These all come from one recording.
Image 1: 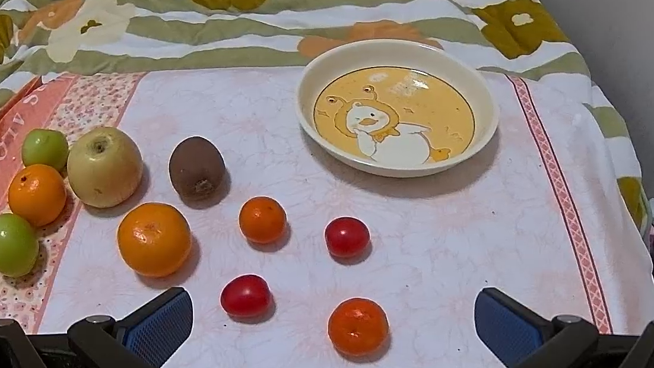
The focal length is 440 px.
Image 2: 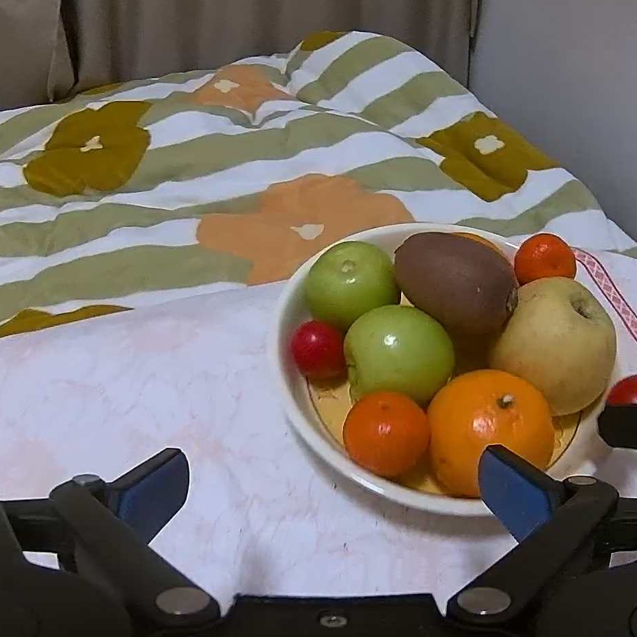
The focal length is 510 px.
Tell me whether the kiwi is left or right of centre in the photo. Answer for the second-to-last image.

Left

